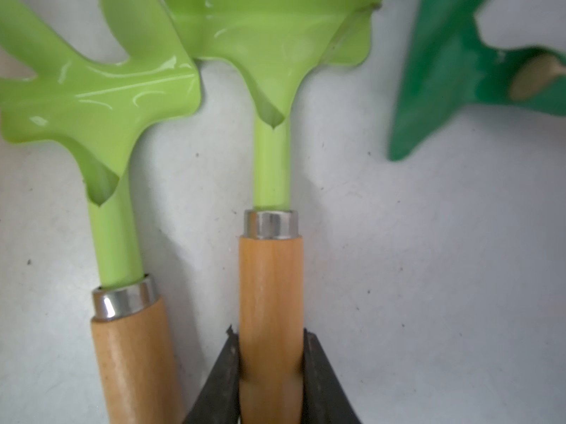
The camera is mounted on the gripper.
distance camera to the spot at <232, 86> = 9 centimeters.
distance camera to the spot at <521, 126> = 10 centimeters.
distance camera to the spot at <19, 172> = 8 centimeters.
distance camera to the spot at <99, 262> = 8 centimeters.
distance camera to the spot at <510, 100> = 9 centimeters.
distance camera to the spot at <519, 252> = 10 centimeters.
the spot at <31, 218> camera distance = 8 centimeters.
range the spot at <99, 262> to the spot at <510, 100> = 16 centimeters.
